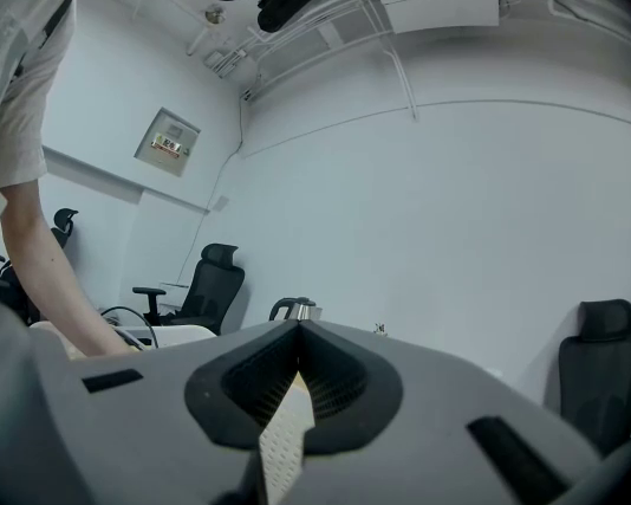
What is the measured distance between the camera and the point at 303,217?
1099mm

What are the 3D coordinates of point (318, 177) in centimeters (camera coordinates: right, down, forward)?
(2.5, -47.6, 108.6)

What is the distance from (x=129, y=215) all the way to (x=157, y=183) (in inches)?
14.82

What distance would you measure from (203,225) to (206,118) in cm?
114.3

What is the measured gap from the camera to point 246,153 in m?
1.58

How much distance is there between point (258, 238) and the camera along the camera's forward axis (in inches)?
50.26

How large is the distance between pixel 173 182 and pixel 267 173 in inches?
35.52

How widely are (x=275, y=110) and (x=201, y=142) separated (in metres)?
0.83

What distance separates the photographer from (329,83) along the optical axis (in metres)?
1.15

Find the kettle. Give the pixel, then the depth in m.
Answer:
[294, 310], 0.717 m

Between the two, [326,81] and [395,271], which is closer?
[395,271]

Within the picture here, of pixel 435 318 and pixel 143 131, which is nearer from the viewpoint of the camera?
pixel 435 318

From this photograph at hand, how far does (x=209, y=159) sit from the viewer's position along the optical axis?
1.49 meters

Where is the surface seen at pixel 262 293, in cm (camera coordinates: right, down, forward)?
(-35.0, 28.4, 116.3)

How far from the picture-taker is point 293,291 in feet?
3.42

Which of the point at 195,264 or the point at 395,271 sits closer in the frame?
the point at 395,271

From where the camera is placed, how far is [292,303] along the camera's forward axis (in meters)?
0.73

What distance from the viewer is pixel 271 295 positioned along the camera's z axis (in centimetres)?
112.6
